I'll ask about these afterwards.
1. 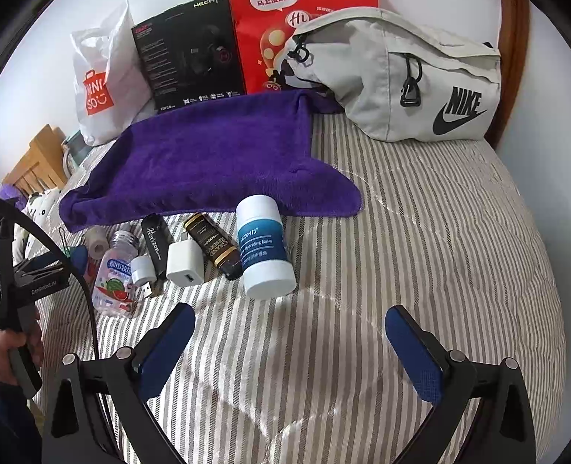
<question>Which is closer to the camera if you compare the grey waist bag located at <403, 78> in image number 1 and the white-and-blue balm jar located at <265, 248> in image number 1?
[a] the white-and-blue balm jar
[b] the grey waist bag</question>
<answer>[a]</answer>
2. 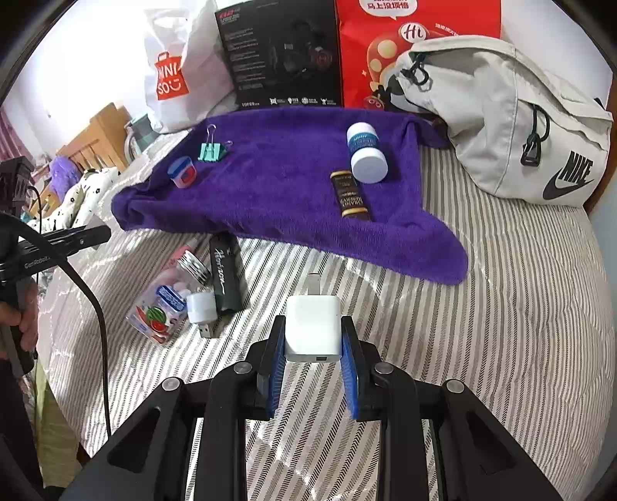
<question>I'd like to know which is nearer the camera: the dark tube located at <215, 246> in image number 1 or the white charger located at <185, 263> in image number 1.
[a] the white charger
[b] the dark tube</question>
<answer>[a]</answer>
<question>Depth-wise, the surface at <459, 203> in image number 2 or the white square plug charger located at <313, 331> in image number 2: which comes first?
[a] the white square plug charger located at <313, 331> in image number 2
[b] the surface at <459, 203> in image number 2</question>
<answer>[a]</answer>
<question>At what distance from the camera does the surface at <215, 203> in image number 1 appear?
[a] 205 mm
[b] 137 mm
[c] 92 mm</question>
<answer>[a]</answer>
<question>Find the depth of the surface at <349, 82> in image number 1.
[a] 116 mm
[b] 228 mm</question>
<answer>[b]</answer>
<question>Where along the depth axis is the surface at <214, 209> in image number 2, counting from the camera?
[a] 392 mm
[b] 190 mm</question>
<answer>[b]</answer>
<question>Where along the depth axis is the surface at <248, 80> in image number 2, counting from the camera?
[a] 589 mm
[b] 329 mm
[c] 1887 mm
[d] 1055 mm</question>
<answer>[b]</answer>
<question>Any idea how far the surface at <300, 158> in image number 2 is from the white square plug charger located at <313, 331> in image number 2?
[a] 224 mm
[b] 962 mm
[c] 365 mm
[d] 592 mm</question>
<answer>[a]</answer>
